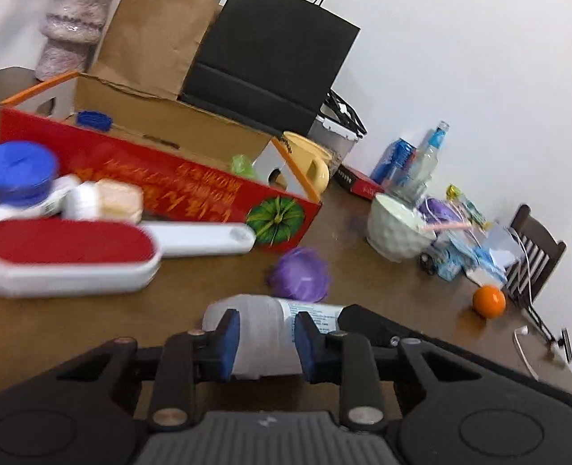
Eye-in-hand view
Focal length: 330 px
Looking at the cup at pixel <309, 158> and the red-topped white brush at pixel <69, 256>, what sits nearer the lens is the red-topped white brush.
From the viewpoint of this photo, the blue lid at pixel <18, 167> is 18 cm away.
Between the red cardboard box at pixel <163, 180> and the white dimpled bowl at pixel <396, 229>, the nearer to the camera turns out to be the red cardboard box.
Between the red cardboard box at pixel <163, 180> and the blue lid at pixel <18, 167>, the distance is 13 cm.
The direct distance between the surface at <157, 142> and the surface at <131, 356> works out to 44 cm.
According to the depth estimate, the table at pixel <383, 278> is 43 cm from the camera.
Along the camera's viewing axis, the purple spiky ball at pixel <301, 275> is 28 cm out.
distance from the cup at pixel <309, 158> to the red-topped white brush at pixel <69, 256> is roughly 42 cm
